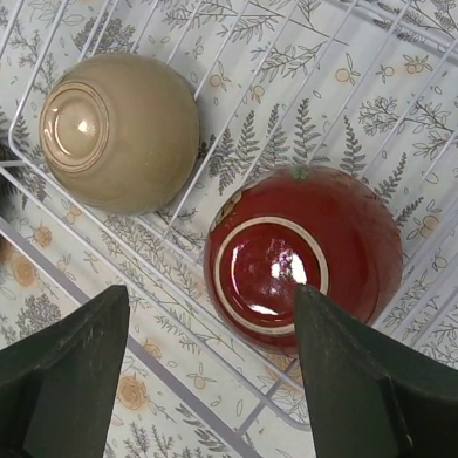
the on-screen vertical direction for getting the cream bowl at 118,128 to the dark red bowl at 307,259 is down
Since the cream bowl at 118,128 won't move, the dark red bowl at 307,259 must go to the left in the image to meet it.
